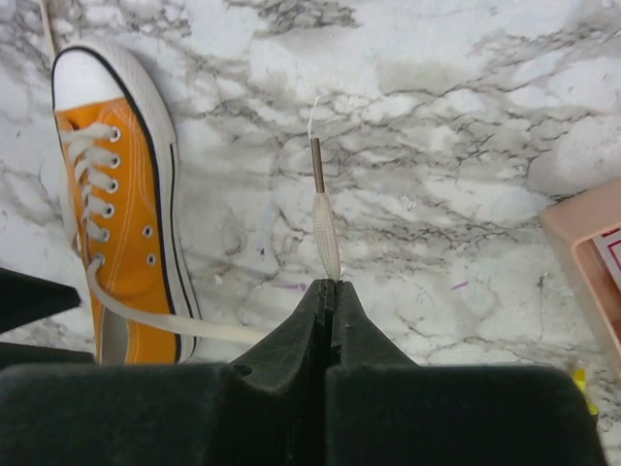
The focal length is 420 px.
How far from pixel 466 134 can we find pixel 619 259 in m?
0.114

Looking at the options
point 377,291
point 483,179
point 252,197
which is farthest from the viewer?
point 252,197

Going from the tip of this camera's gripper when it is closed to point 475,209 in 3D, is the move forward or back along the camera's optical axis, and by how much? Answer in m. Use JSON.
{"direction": "forward", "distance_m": 0.112}

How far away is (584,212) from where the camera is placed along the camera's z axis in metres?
0.196

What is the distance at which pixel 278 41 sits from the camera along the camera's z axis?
286mm

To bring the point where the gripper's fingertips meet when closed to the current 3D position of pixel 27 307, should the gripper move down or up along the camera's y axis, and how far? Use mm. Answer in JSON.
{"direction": "down", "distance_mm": 25}

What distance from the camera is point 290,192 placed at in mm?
304

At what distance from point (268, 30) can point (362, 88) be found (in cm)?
7.7

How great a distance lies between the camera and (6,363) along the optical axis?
7.58 inches

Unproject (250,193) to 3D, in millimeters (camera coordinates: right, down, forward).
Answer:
(-43, -29, 315)

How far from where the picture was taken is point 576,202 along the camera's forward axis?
0.225m

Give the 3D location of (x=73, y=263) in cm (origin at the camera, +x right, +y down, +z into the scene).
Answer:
(-20.7, 2.7, 39.0)

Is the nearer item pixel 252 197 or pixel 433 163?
pixel 433 163

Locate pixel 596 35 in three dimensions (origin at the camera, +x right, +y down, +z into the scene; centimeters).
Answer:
(16.0, -11.1, 22.0)

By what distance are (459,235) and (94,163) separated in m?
0.248

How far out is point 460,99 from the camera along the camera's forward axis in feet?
0.827

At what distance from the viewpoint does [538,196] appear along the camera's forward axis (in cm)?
24.6

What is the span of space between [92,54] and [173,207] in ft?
0.373

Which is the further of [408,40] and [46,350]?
[408,40]

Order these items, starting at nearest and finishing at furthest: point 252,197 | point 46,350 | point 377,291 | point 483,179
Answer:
1. point 46,350
2. point 483,179
3. point 377,291
4. point 252,197

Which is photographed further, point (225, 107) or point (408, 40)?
point (225, 107)

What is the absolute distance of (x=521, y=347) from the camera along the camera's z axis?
266mm

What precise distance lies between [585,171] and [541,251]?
5.4 centimetres

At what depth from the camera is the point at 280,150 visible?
0.300 meters

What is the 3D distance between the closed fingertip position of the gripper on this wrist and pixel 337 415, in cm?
11.8

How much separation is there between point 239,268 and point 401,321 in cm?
12.9

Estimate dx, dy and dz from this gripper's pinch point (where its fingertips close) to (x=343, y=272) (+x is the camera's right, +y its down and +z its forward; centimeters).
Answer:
(1.5, 0.8, 15.2)
